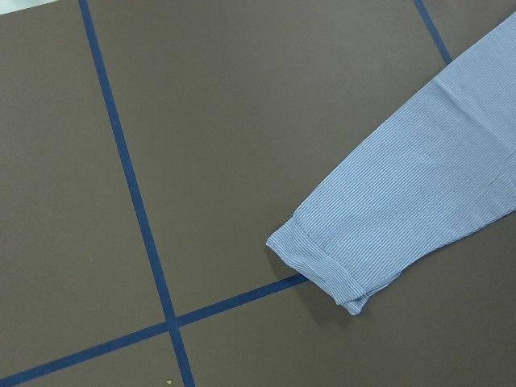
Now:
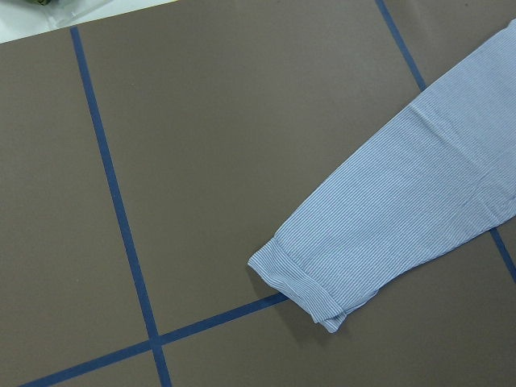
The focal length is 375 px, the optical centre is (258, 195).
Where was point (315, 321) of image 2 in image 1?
[337, 303]
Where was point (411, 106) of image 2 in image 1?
[435, 80]
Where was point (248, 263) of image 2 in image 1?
[267, 243]
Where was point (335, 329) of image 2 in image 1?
[358, 311]
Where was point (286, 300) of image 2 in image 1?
[306, 281]
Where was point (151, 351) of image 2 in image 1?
[168, 332]
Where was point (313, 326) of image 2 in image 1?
[334, 308]
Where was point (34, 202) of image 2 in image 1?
[43, 180]
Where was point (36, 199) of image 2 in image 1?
[46, 176]
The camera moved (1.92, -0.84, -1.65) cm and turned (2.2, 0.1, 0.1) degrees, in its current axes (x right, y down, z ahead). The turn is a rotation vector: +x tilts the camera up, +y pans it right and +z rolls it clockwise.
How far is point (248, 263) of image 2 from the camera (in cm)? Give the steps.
In image 1: (267, 243)
Lens distortion: small
Without the rotation = (267, 243) rotated by (-2.2, -0.1, -0.1) degrees = (266, 258)
Shift in x = 266 - 248 = 18 px
Pixels from centre = 266 - 258 = 8 px
Depth = (focal length × move right - pixels from centre × move ahead) / shift = (375 × 1.92 - 8 × (-1.65)) / 18 = (720 - (-13.2)) / 18 = 733.2 / 18 = 40.7 cm
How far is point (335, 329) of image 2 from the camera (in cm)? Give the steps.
In image 1: (358, 311)
Lens distortion: small
Without the rotation = (358, 311) rotated by (-2.2, -0.1, -0.1) degrees = (359, 327)
Shift in x = 359 - 335 = 24 px
Pixels from centre = 359 - 258 = 101 px
Depth = (focal length × move right - pixels from centre × move ahead) / shift = (375 × 1.92 - 101 × (-1.65)) / 24 = (720 - (-166.65)) / 24 = 886.65 / 24 = 36.9 cm
